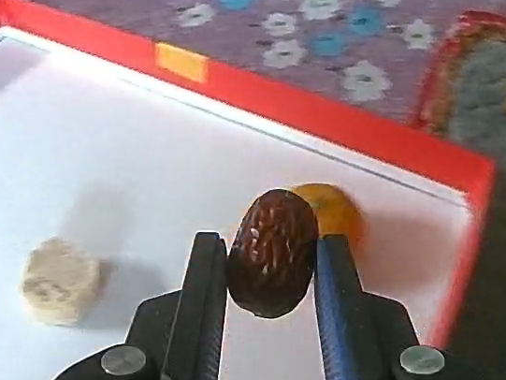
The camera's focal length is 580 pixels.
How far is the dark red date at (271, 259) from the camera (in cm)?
12.9
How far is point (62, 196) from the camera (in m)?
0.220
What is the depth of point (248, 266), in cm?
12.1
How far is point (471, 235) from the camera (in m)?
0.180
